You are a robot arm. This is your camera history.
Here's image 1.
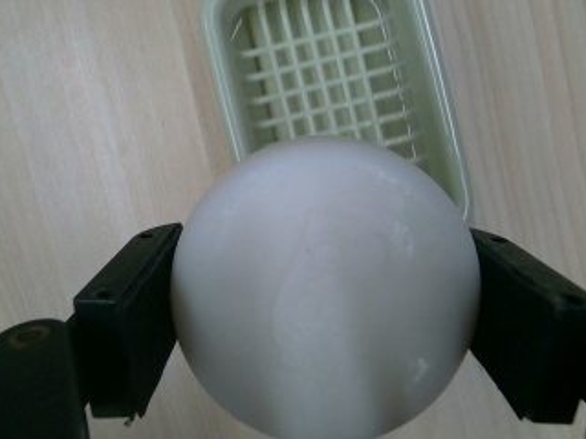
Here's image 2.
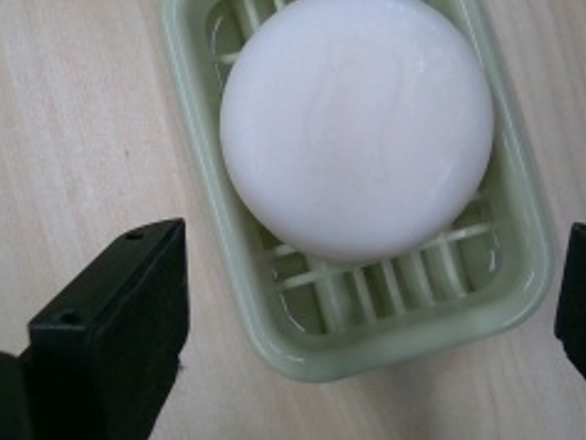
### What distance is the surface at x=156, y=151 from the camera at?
175 mm from the camera.

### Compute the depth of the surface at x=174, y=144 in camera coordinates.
Looks like 175 mm.

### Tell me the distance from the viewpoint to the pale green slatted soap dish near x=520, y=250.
Approximately 139 mm.

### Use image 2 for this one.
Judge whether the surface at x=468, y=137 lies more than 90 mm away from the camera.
yes

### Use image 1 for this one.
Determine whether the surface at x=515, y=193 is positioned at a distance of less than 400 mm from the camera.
yes

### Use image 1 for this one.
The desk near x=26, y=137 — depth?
Approximately 169 mm.

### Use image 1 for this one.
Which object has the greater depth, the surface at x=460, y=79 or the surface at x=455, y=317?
I think the surface at x=460, y=79.

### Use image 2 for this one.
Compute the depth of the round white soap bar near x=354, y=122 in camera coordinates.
Close to 121 mm.

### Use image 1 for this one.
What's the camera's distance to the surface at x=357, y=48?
Somewhere near 165 mm.

